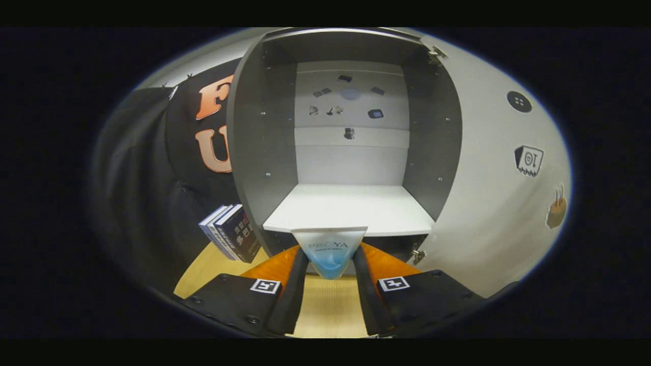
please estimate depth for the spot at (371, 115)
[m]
The camera is separated from the spot at (371, 115) by 0.462 m.
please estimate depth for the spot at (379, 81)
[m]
The camera is separated from the spot at (379, 81) by 0.408 m.
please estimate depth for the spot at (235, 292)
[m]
The camera is separated from the spot at (235, 292) by 0.061 m.
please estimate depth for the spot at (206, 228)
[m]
The camera is separated from the spot at (206, 228) by 0.384 m.
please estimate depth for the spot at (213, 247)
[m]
The camera is separated from the spot at (213, 247) by 0.566 m.
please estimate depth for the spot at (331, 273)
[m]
The camera is separated from the spot at (331, 273) by 0.129 m.
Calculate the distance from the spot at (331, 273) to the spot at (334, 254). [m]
The spot at (331, 273) and the spot at (334, 254) are 0.024 m apart.
